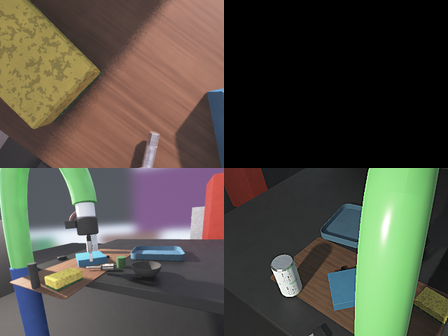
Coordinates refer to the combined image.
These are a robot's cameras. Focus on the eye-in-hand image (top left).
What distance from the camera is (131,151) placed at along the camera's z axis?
15.0cm

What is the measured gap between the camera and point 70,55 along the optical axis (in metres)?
0.128

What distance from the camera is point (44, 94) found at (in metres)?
0.129

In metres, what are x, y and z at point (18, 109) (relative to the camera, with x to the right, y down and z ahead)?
(-0.061, 0.018, 0.131)

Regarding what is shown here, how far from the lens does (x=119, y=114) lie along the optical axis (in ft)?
0.501

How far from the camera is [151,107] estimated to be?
0.149 meters

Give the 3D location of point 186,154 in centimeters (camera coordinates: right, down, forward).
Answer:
(6.1, 5.8, 14.4)

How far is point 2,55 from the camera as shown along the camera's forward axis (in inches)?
5.30

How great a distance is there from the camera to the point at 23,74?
0.132m

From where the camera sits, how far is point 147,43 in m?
0.152

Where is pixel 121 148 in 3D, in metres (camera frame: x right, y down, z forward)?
(0.008, 0.054, 0.151)

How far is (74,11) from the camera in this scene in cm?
16.2

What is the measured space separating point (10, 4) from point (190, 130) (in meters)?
0.156
